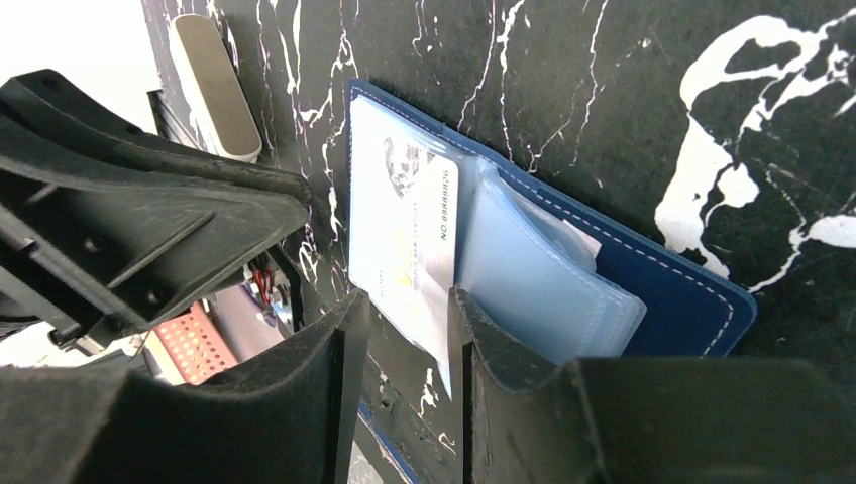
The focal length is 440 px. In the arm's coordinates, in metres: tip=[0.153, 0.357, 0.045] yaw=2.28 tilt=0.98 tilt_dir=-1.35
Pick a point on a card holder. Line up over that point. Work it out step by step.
Card holder: at (697, 318)
Going straight down, the gripper lands at: (444, 281)
Error right in the picture ≈ 0.076 m
Error up in the picture ≈ 0.023 m, ignoring height (the point only appears below the landing spot because of the viewpoint)
Picture right, in the arm's axes = (cos(yaw), sin(yaw)) = (cos(2.28), sin(2.28)) = (-0.651, 0.759)
Picture up, in the arm's axes = (-sin(yaw), cos(yaw)) = (-0.759, -0.651)
Move = error right × picture right + error up × picture up = 0.076 × (-0.651, 0.759) + 0.023 × (-0.759, -0.651) = (-0.067, 0.043) m
Target = tip + move = (0.153, 0.357) + (-0.067, 0.043) = (0.086, 0.400) m
Length of the move = √((-0.067)² + 0.043²) = 0.080 m
Lined up to begin with (within 0.02 m)? 0.080 ≥ 0.02, so no
